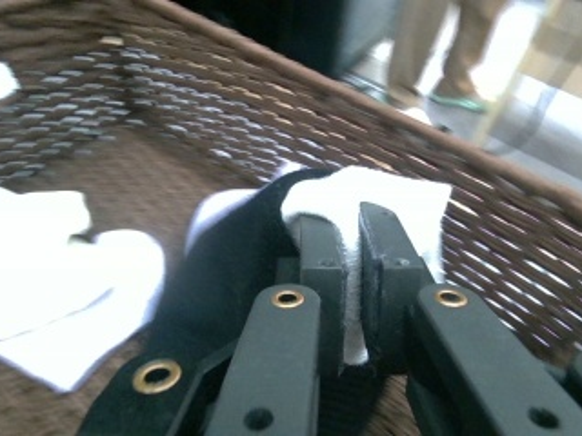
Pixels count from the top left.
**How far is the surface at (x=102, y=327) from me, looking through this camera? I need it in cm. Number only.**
23.0

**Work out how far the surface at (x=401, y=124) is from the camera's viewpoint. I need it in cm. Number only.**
20.5

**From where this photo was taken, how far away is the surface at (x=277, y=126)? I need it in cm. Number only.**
26.2

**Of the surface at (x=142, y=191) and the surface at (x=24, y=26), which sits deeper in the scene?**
surface at (x=142, y=191)

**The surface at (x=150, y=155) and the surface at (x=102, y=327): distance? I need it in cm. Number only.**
15.1

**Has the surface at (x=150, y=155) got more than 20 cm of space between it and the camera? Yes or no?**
Yes

